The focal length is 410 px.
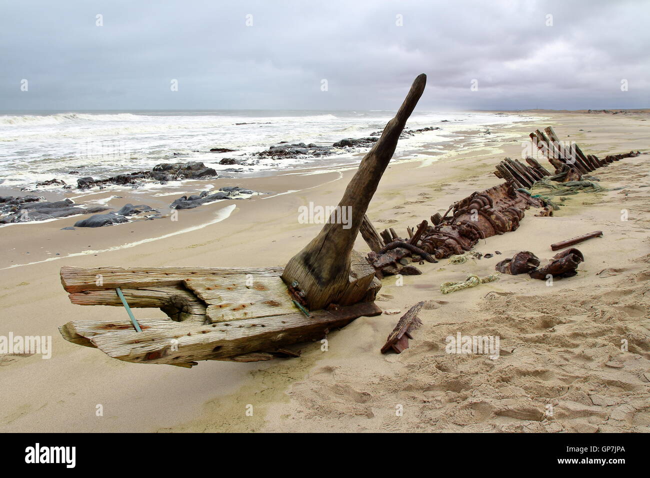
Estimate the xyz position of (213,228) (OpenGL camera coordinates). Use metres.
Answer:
(-2.19, 0.20, -8.12)

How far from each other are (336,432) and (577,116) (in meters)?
73.1

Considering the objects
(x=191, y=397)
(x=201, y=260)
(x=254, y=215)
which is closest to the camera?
(x=191, y=397)

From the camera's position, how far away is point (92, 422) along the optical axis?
2.82 m

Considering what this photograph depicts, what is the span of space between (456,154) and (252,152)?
10.2 metres

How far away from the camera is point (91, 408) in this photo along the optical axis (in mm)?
2980

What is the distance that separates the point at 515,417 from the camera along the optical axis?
2.23 meters

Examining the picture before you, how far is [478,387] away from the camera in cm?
257

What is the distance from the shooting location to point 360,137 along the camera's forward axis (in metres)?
30.6

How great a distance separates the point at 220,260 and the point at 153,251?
4.48 ft

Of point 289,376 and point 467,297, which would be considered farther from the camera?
point 467,297

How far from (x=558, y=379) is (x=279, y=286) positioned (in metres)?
2.19

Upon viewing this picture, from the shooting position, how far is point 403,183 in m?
12.0

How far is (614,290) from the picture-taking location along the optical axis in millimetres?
3445

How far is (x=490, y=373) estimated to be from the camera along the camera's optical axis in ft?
8.78

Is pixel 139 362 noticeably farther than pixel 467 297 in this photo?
No

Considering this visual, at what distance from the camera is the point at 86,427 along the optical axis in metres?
2.77

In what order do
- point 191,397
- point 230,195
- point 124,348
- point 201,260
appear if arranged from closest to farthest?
1. point 124,348
2. point 191,397
3. point 201,260
4. point 230,195

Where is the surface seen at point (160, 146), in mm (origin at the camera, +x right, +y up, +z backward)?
(-9944, 5598, -25000)

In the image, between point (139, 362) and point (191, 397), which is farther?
point (191, 397)

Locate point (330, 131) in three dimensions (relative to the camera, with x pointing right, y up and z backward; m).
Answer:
(0.53, 9.99, -38.41)

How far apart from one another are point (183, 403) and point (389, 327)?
1796mm
